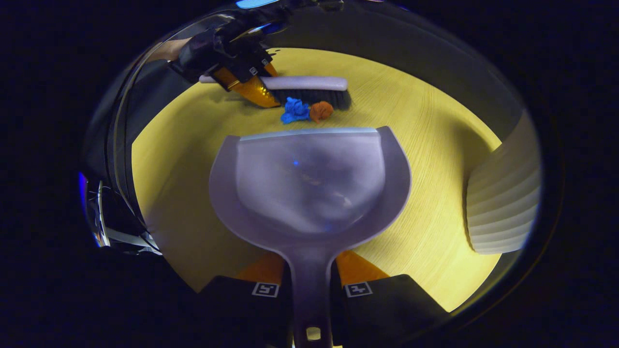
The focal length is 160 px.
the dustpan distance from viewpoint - 16.3 centimeters
